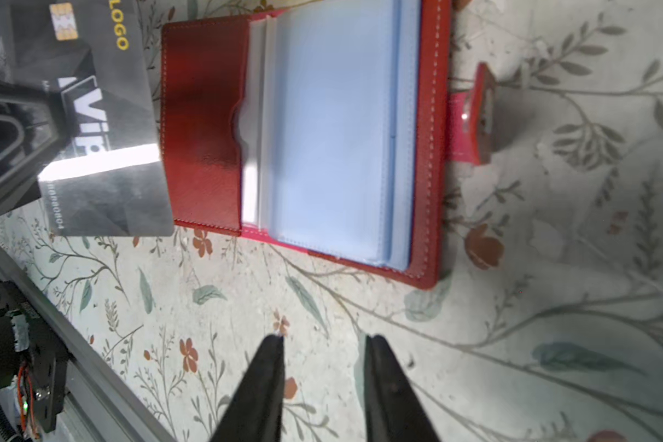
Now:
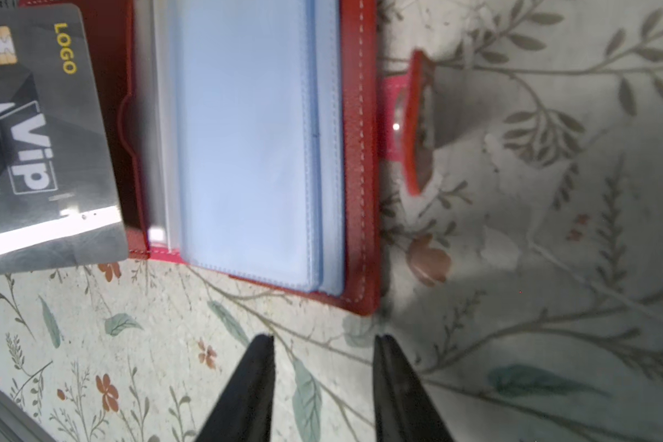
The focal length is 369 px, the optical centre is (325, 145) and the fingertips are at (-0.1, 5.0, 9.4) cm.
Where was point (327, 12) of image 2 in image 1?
[409, 41]
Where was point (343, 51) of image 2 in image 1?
[420, 71]
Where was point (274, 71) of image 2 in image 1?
[361, 87]
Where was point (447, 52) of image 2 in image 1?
[507, 75]
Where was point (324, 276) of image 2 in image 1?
[391, 255]
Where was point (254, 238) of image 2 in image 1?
[334, 220]
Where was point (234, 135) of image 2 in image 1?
[323, 136]
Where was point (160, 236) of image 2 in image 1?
[252, 217]
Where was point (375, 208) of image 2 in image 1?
[440, 200]
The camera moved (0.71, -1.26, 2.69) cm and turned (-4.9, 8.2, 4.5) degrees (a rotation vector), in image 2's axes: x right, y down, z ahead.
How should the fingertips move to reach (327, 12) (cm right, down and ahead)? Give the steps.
In image 1: (409, 41)
Lens distortion: small
Corrected for the turn = (409, 41) rotated by (4.9, -8.2, -4.5) degrees = (347, 4)
Shift in x = 347 - 327 = 20 px
Pixels from centre = 347 - 325 = 22 px
Depth = (focal length * move right - pixels from centre * move ahead) / shift = (369 * 0.71 - 22 * 2.69) / 20 = (261.99 - 59.18) / 20 = 202.81 / 20 = 10.1 cm
Right of the camera ~ 0.1 cm
Down from the camera ~ -3.5 cm
Offset = (right, down, depth) - fingertips = (0.1, -3.5, 10.1) - (-0.1, 5.0, 9.4) = (0.2, -8.5, 0.7) cm
Between the fingers? no
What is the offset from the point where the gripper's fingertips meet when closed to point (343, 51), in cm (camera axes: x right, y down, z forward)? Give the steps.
In image 1: (420, 71)
Lens distortion: small
Corrected for the turn = (420, 71) rotated by (4.9, -8.2, -4.5) degrees = (360, 35)
Shift in x = 360 - 343 = 17 px
Pixels from centre = 360 - 325 = 35 px
Depth = (focal length * move right - pixels from centre * move ahead) / shift = (369 * 0.71 - 35 * 2.69) / 17 = (261.99 - 94.15) / 17 = 167.84 / 17 = 9.9 cm
Right of the camera = (x - centre x) * depth / focal length = (343 - 325) * 9.9 / 369 = 0.5 cm
Down from the camera = (y - centre y) * depth / focal length = (51 - 145) * 9.9 / 369 = -2.5 cm
Offset = (right, down, depth) - fingertips = (0.5, -2.5, 9.9) - (-0.1, 5.0, 9.4) = (0.6, -7.5, 0.5) cm
Between the fingers? no
